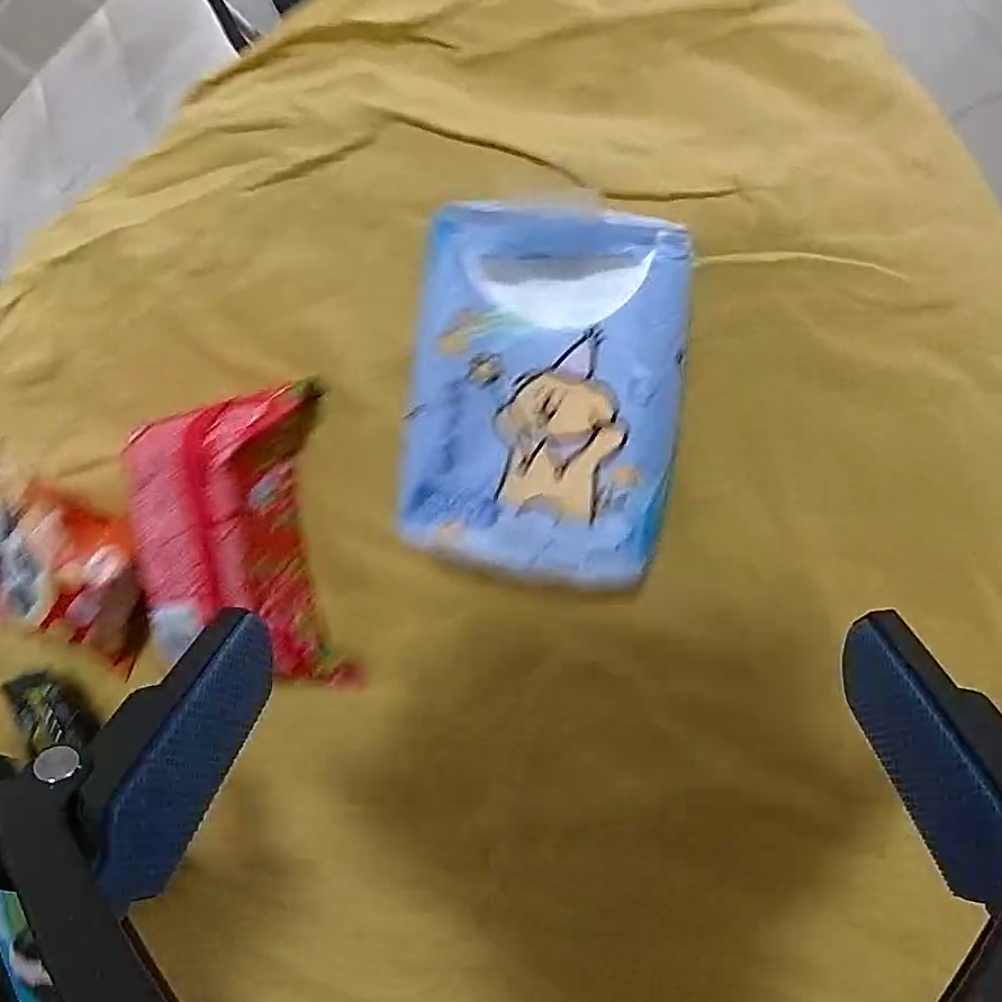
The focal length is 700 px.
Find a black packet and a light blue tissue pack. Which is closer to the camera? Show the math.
Black packet: pixel (50, 712), depth ≈ 22.8 cm
Light blue tissue pack: pixel (549, 395), depth ≈ 17.9 cm
Comparison: 17.9 < 22.8
Answer: light blue tissue pack
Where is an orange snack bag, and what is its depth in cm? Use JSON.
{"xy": [50, 566], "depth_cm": 18.9}
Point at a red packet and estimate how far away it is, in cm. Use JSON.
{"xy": [223, 520], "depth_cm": 19.7}
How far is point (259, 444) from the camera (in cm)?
20.4
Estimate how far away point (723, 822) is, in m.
0.192
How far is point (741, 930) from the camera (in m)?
0.188
